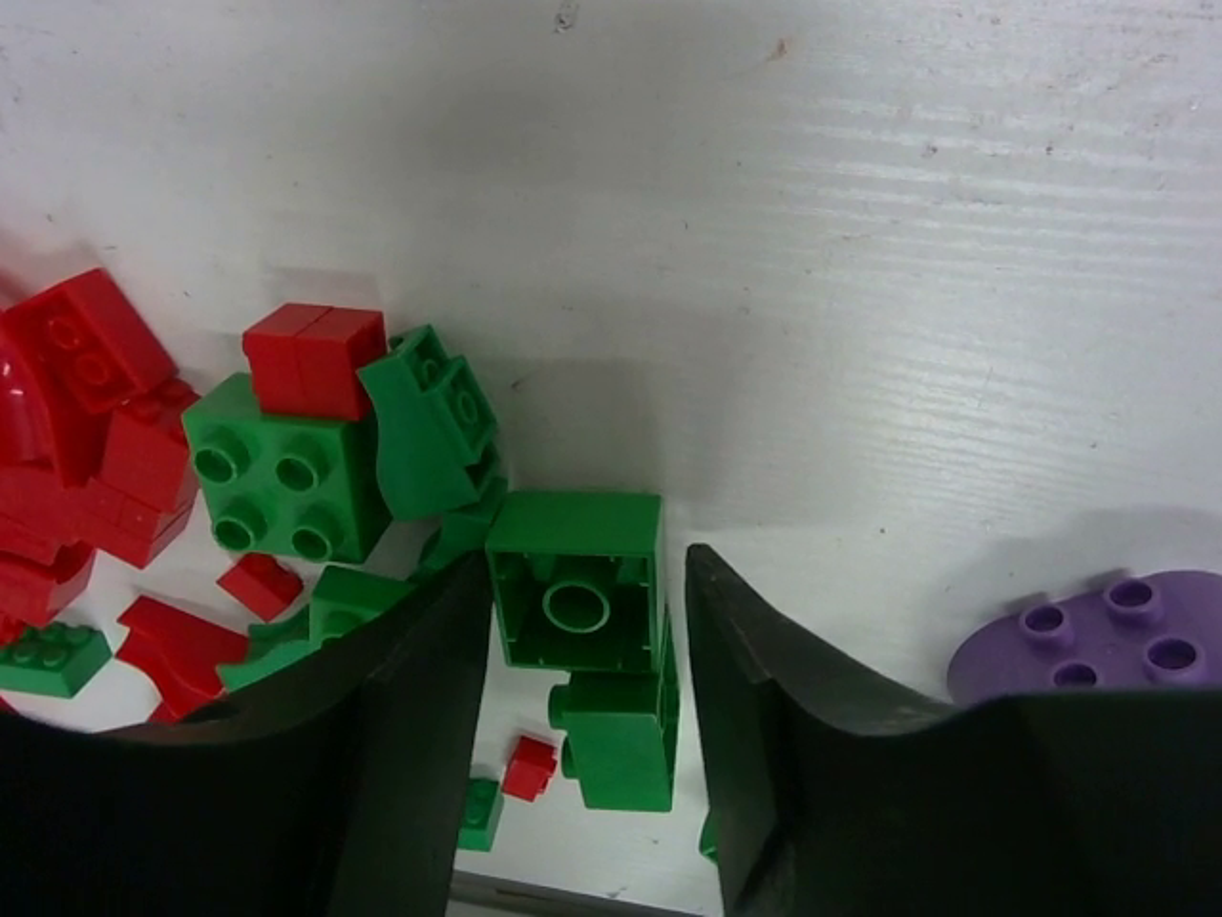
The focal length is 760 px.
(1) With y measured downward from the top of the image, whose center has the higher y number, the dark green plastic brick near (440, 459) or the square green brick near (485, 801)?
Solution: The square green brick
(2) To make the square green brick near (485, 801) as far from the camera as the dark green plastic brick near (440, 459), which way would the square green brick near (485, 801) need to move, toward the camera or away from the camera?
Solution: Toward the camera
